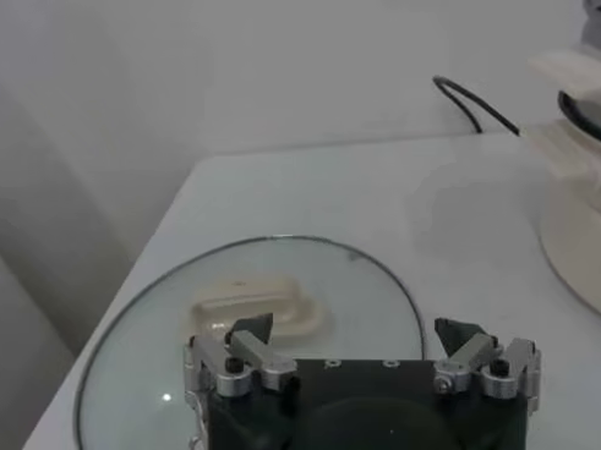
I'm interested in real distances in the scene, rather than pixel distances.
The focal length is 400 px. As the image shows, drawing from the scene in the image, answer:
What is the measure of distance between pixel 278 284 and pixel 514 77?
49.7cm

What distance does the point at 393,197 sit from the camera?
0.501m

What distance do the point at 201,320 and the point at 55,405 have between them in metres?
0.133

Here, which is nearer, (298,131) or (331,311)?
(331,311)

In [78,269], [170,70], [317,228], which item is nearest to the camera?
[317,228]

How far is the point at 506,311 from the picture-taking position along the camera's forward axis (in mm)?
337

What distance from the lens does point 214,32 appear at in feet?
1.830

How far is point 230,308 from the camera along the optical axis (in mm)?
312

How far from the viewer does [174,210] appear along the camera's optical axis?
545 millimetres

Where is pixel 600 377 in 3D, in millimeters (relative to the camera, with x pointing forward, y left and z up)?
(276, -221, -112)

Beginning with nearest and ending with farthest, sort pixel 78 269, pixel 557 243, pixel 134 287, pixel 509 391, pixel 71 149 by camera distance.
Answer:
pixel 509 391
pixel 557 243
pixel 134 287
pixel 71 149
pixel 78 269

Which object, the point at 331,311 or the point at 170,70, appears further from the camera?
the point at 170,70

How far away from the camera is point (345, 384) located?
0.149 m

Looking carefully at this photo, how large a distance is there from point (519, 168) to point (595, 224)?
0.246 m

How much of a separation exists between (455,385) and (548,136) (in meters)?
0.255

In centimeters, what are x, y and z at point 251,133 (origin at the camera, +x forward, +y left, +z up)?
(63.7, 7.5, 14.2)

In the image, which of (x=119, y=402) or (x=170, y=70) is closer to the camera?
(x=119, y=402)

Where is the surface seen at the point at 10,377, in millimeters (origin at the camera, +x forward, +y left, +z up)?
(600, 408, -215)

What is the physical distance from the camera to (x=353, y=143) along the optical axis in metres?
0.638

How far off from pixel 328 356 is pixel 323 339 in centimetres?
1.7

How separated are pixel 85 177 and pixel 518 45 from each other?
0.695m

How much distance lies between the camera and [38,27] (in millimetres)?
562

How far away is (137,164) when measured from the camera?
66.9cm
